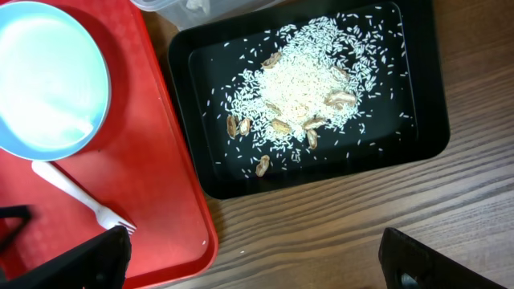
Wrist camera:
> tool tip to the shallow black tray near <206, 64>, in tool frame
Left 5.9 centimeters / up 2.8 centimeters / forward 24.8 centimeters.
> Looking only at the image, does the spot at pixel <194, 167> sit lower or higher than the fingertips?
Higher.
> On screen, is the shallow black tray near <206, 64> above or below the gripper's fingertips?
Above.
